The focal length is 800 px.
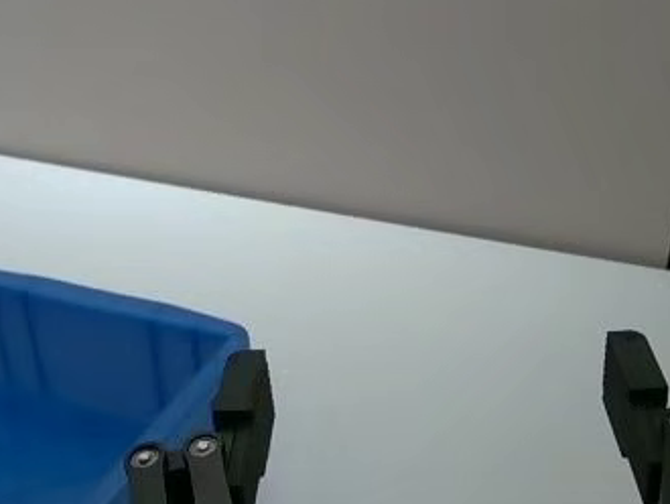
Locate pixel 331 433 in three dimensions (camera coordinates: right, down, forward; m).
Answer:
(-0.001, 0.094, 0.432)

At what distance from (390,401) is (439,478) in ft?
0.199

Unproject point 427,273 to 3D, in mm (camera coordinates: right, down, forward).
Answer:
(66, 14, 565)

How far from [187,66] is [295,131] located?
10.1 cm

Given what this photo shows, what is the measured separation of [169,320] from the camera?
1.312 ft

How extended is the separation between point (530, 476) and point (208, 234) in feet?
1.035

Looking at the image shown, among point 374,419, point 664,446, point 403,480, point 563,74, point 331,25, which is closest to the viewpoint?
point 664,446

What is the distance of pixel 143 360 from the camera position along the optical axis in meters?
0.416

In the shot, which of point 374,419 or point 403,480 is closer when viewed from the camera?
point 403,480

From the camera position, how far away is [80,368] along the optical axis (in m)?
0.436

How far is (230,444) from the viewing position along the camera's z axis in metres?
0.152

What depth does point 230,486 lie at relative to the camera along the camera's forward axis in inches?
5.68

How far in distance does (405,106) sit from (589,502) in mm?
313

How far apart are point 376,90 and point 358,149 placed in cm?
5.2

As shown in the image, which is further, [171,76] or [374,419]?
[171,76]

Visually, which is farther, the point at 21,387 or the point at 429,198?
the point at 429,198

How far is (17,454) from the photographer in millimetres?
421

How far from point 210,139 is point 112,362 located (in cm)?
28.2

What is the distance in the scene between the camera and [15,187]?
685mm

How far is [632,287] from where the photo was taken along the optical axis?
1.786ft

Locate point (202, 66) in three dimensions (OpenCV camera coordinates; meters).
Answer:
(-0.105, -0.148, 0.635)

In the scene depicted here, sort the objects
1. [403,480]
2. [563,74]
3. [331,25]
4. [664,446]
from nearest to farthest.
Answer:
[664,446] < [403,480] < [563,74] < [331,25]

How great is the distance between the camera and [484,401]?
1.477ft
